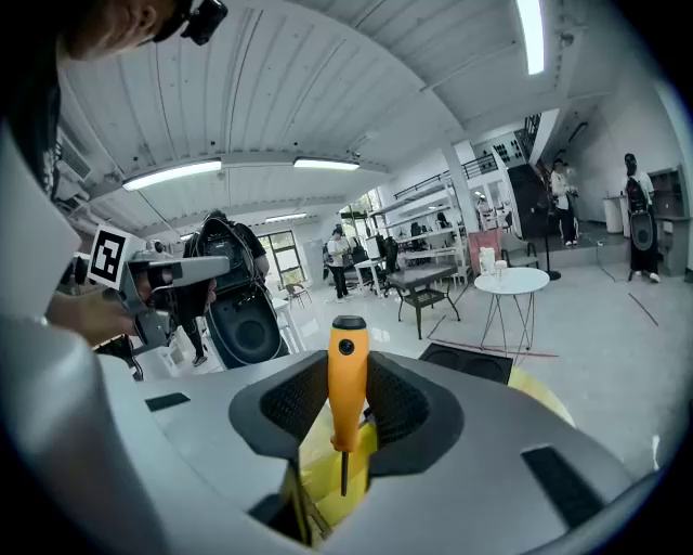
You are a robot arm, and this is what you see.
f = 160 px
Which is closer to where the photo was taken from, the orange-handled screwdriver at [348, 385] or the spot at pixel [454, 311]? The orange-handled screwdriver at [348, 385] is closer.
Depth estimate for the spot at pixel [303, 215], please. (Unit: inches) Around 195.7in.
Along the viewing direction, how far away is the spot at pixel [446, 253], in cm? Depth: 277.6cm.
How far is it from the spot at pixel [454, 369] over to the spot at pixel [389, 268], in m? It comes to 3.037m.
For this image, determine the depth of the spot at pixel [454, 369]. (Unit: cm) Around 26.9cm.
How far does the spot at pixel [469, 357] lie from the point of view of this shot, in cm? Looks like 27.9cm.
